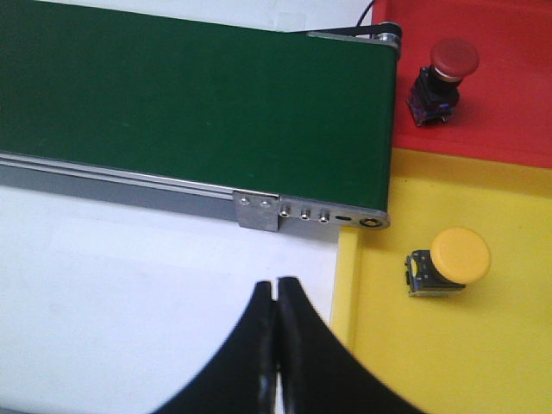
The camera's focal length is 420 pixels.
Prompt: Suppose the planner mirrors the frame horizontally. Which side, left or right, holds the red plastic tray at (501,122)?
Response: left

Prompt: I want a half-size crop that includes the part of the yellow tray at (468,353). Which half do I discard, right or left?
Response: left

Prompt: Suppose the red plastic tray at (501,122) gets bumped leftward in the photo. Does that move it toward the centre?
Response: yes

